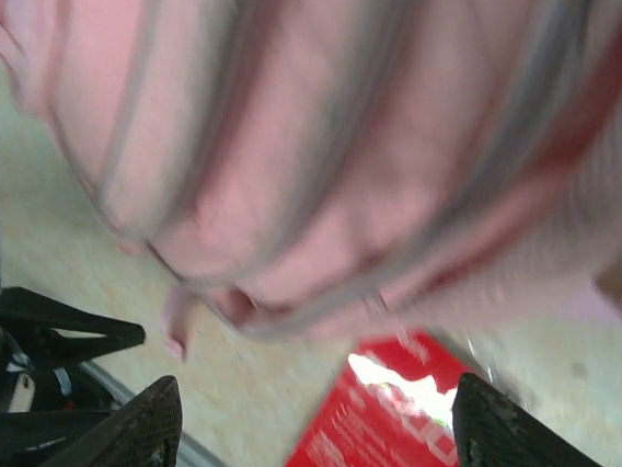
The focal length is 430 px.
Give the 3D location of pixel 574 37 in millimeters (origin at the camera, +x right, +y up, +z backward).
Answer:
(72, 54, -116)

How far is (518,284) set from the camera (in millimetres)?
137

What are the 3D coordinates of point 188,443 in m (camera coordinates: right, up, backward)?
(-0.105, -0.180, -0.363)

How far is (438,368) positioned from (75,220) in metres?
0.410

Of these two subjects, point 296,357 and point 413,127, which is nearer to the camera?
point 413,127

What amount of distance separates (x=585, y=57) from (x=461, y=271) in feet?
0.239

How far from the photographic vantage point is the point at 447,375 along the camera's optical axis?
8.19 inches

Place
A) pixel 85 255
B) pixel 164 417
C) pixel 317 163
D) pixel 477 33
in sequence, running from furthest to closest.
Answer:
pixel 85 255
pixel 317 163
pixel 477 33
pixel 164 417

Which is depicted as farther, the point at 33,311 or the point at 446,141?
the point at 33,311

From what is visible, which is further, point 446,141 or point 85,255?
point 85,255

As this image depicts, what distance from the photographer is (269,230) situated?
176 millimetres

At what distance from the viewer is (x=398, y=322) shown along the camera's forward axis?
0.551ft

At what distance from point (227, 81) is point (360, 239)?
0.252 feet

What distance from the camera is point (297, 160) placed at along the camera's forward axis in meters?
0.159

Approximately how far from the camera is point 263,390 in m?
0.296

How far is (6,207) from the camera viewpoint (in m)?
0.589

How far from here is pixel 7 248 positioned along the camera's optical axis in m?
0.603

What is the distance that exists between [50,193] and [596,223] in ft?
1.751

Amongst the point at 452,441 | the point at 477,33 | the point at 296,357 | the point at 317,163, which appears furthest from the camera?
the point at 296,357

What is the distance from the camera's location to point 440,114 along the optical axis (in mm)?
135

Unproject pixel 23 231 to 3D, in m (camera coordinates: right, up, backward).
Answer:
(-0.374, 0.002, -0.559)

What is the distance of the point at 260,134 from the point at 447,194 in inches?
2.90

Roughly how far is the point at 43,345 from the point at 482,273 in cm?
22.9
